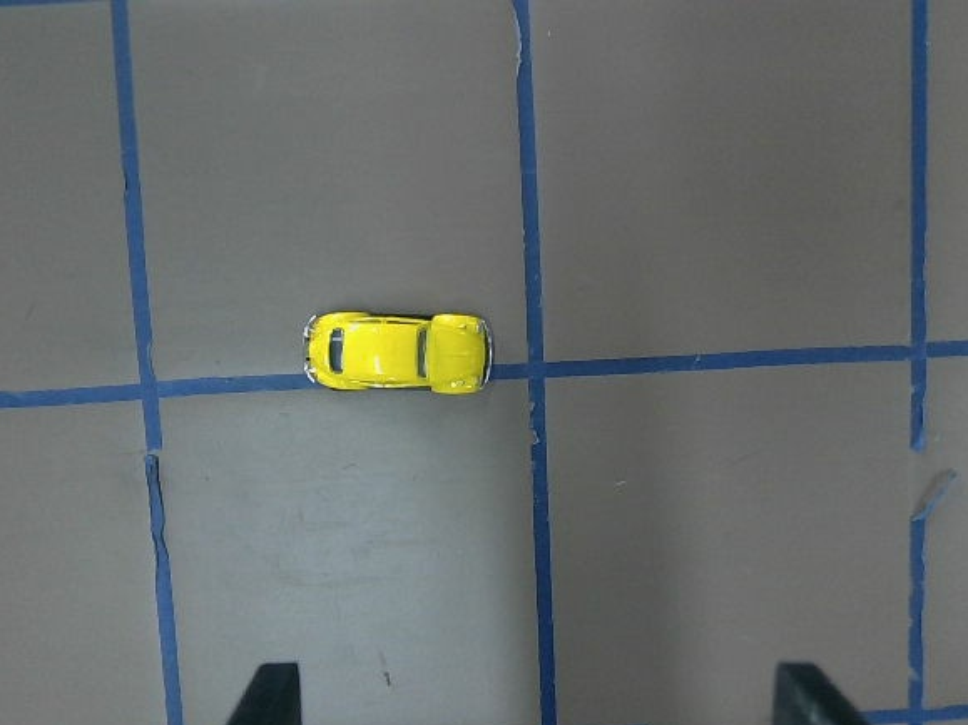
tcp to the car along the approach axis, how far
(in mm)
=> 295
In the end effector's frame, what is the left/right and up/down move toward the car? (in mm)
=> left by 82, up by 56
